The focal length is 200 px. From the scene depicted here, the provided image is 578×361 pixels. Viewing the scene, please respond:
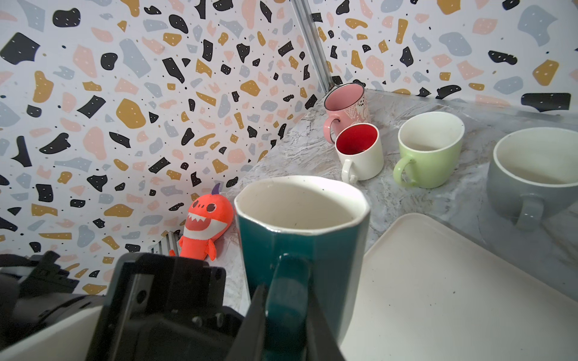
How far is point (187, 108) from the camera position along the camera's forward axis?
1.845 feet

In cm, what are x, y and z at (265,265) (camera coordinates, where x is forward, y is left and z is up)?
(10.4, 1.0, -4.1)

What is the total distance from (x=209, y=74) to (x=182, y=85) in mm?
78

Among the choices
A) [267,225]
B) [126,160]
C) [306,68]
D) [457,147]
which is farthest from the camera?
[306,68]

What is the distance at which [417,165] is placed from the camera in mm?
317

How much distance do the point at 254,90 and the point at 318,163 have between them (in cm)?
30.7

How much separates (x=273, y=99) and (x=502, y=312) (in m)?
0.662

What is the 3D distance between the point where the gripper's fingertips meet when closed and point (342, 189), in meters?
0.066

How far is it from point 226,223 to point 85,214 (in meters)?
0.382

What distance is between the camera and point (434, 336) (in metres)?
0.253

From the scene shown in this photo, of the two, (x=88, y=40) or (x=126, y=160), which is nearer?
(x=88, y=40)

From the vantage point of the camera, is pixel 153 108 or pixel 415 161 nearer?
pixel 415 161

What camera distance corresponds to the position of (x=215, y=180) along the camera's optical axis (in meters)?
0.682

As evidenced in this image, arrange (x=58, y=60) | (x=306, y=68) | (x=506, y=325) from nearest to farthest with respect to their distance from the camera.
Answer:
(x=506, y=325), (x=58, y=60), (x=306, y=68)

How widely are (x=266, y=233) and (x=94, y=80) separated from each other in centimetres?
58.9

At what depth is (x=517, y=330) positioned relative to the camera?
22.6 cm

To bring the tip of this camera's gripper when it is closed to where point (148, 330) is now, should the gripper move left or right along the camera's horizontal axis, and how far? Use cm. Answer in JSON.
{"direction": "left", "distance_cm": 6.0}

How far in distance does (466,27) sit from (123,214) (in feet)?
2.922

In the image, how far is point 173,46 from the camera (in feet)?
1.630

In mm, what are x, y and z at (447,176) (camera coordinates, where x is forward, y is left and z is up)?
(335, -269, 5)

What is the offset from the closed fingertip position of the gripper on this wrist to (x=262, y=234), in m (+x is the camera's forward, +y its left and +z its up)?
(0.006, 0.012, 0.025)

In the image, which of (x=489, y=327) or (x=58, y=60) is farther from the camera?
(x=58, y=60)

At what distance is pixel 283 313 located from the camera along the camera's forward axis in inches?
2.75

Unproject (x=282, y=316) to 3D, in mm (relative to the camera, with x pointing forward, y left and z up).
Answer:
(69, 1, -44)

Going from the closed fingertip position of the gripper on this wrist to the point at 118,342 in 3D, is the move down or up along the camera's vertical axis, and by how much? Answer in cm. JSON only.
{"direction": "down", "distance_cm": 1.7}

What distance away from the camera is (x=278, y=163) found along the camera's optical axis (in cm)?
60.5

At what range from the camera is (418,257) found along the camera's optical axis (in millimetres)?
307
